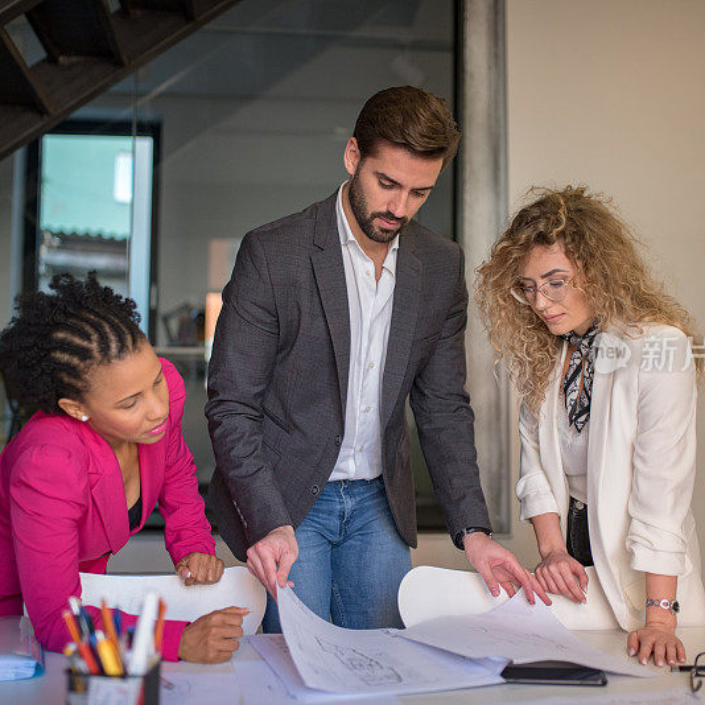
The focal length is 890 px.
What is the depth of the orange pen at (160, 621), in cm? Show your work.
Opposite edges: (162, 599), (156, 652)
True size parallel to the image plane ≈ 5.1 cm
Apparent size = √((162 - 156)² + (652 - 599)²) = 53 px
Distance = focal length × true size / apparent size = 890 × 5.1 / 53 = 85.6 cm
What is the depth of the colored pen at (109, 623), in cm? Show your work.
Opposite edges: (106, 603), (112, 643)
True size parallel to the image plane ≈ 3.7 cm
Apparent size = √((112 - 106)² + (643 - 603)²) = 40 px
Distance = focal length × true size / apparent size = 890 × 3.7 / 40 = 82.3 cm
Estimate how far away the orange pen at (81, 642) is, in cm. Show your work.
Opposite edges: (64, 614), (97, 674)
True size parallel to the image plane ≈ 6.1 cm
Apparent size = √((97 - 64)² + (674 - 614)²) = 68 px
Distance = focal length × true size / apparent size = 890 × 6.1 / 68 = 79.8 cm
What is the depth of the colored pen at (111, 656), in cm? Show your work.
Opposite edges: (101, 631), (114, 676)
True size parallel to the image plane ≈ 4.1 cm
Apparent size = √((114 - 101)² + (676 - 631)²) = 47 px
Distance = focal length × true size / apparent size = 890 × 4.1 / 47 = 77.6 cm
